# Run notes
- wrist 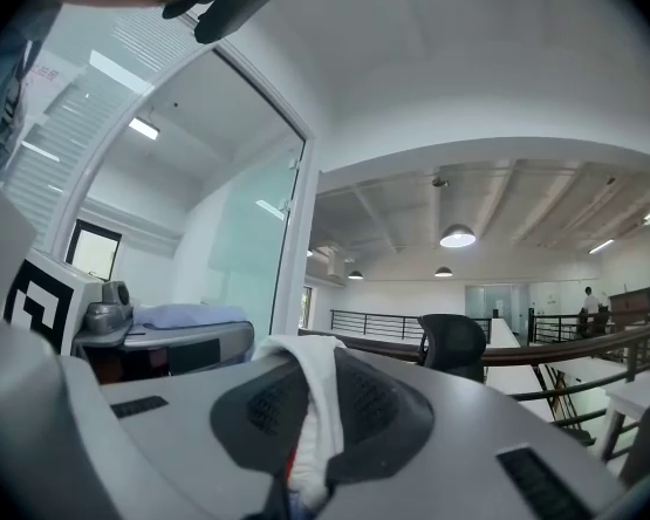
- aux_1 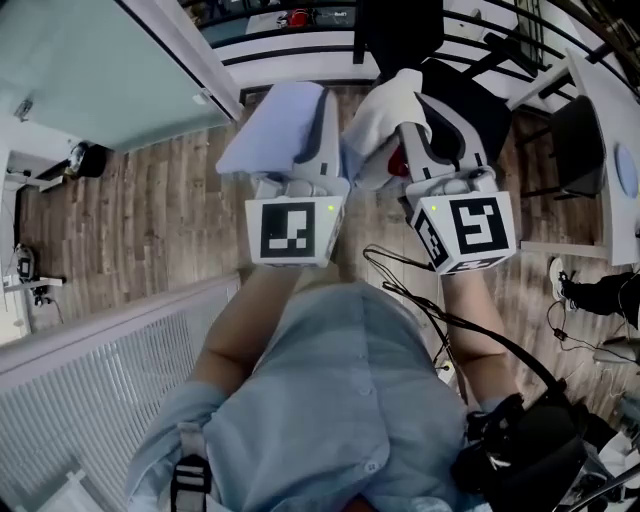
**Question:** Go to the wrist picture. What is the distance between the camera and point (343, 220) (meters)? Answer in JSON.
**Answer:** {"result_m": 4.91}

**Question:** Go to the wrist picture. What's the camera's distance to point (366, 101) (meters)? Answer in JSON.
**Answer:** {"result_m": 1.45}

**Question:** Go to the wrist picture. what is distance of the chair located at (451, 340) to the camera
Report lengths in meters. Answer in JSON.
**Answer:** {"result_m": 0.45}

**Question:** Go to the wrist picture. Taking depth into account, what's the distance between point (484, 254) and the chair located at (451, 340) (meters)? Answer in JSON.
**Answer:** {"result_m": 6.67}

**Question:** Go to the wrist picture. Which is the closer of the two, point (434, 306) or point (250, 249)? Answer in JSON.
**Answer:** {"result": "point (250, 249)"}

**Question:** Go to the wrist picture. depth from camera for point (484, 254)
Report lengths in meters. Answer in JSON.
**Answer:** {"result_m": 4.80}

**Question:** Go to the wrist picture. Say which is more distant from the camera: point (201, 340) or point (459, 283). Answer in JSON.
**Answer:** {"result": "point (459, 283)"}

